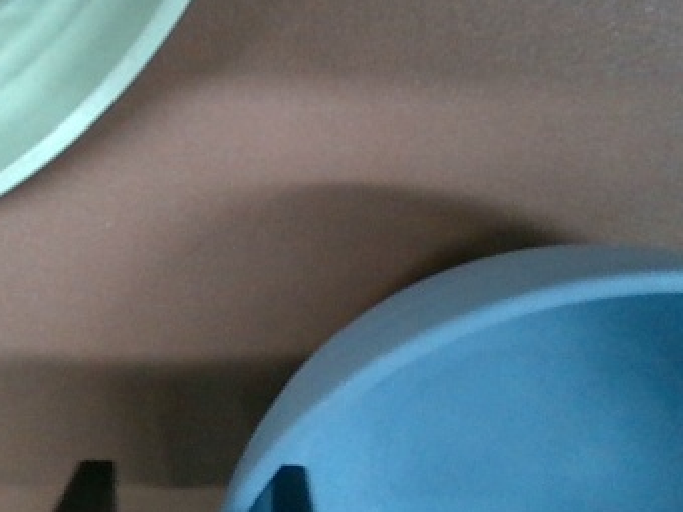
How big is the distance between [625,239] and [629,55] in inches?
1.50

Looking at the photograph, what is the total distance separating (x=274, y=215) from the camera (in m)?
0.16

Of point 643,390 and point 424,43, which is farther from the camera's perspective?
point 643,390

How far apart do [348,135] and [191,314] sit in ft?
0.17

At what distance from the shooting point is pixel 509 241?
6.58 inches

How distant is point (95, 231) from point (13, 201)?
0.02 metres

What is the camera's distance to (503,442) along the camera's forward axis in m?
0.18

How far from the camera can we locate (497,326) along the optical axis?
0.536 feet

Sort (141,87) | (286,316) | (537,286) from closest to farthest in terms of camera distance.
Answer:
(537,286) < (141,87) < (286,316)

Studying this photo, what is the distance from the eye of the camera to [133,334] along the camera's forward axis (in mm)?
165

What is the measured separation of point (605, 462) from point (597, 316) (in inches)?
1.50

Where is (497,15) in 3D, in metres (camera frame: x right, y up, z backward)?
(0.029, 0.045, -0.149)

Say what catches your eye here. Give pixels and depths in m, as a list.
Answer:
- blue bowl (555, 454): 0.179 m

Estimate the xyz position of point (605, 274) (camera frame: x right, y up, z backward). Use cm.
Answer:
(3.5, -0.2, -11.0)

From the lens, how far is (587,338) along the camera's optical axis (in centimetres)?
16.5

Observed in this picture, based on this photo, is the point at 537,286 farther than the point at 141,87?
No

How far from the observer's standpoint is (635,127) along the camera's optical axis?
0.16m

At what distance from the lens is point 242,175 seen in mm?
154
